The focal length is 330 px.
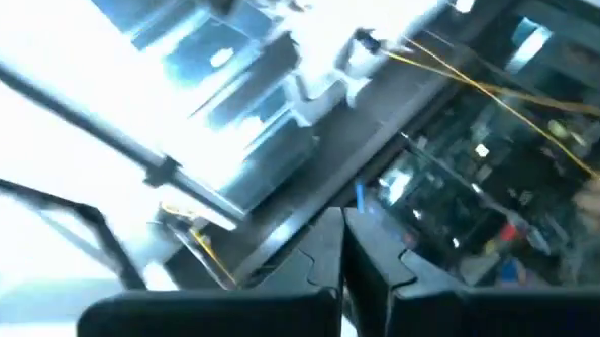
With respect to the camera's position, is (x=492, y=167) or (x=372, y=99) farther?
(x=372, y=99)

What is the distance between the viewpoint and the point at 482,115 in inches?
119.35

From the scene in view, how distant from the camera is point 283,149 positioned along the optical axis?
119.64 inches

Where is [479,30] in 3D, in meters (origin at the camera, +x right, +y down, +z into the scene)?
(1.820, -1.399, 3.190)

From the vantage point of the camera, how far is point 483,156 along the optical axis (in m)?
2.924

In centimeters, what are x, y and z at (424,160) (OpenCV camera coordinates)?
(117.7, -7.2, 301.9)

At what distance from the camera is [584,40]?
2.953m

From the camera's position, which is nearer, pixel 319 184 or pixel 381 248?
pixel 381 248

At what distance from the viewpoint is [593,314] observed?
3.4 cm

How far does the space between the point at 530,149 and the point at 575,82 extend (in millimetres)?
792

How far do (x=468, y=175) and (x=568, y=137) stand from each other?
0.919m

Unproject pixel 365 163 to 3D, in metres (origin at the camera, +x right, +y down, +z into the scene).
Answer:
(0.616, -0.044, 3.044)

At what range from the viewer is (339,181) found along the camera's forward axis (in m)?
3.040

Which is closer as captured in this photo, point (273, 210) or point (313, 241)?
point (313, 241)

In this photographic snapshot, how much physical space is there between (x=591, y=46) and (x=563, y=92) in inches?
21.27

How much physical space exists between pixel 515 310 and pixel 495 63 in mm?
3782

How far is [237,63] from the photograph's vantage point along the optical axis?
2.460 metres

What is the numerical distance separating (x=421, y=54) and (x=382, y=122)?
859 millimetres

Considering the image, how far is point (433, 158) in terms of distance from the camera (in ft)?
9.845

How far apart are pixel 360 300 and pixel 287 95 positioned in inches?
112.97

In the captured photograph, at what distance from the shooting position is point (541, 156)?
279.8cm
